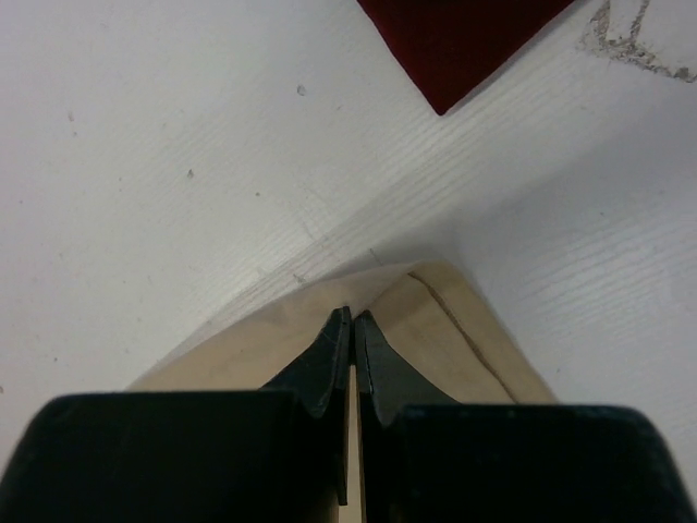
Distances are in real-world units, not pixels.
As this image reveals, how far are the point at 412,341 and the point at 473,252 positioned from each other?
0.053m

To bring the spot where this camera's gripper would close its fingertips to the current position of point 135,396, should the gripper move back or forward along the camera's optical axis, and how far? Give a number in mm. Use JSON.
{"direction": "back", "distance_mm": 115}

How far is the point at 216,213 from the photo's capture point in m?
0.225

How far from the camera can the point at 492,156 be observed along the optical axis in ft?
0.587

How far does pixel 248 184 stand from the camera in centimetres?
21.6

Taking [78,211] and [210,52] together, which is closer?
[210,52]

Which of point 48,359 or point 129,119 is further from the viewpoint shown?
point 48,359

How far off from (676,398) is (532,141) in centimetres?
12.6

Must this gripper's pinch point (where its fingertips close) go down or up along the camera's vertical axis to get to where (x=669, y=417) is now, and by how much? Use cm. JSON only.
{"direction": "down", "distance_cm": 4.7}

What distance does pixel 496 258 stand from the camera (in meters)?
0.189

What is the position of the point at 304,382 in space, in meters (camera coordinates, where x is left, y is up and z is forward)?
(0.010, -0.022, 0.083)

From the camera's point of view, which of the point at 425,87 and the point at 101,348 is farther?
the point at 101,348

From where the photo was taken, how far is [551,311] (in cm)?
18.7

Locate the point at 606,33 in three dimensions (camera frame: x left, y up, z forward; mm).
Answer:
(-92, 87, 157)

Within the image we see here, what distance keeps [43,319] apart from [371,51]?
10.76 inches

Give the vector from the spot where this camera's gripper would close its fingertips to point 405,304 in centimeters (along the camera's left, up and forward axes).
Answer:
(-2.4, 0.1, 5.6)

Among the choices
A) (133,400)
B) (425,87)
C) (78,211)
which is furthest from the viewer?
(78,211)

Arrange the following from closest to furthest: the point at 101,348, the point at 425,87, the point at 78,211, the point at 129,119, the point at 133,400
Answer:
1. the point at 133,400
2. the point at 425,87
3. the point at 129,119
4. the point at 78,211
5. the point at 101,348

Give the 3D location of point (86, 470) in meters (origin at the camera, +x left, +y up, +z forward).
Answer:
(0.019, -0.014, 0.030)

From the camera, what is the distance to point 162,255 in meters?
0.242

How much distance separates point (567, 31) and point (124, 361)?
0.295 m

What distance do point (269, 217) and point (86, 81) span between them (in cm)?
12.8

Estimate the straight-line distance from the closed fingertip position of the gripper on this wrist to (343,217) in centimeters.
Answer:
7.0

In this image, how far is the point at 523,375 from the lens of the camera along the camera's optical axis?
0.196m

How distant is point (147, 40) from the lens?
0.697ft

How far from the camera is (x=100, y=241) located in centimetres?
25.4

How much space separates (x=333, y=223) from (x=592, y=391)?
141 mm
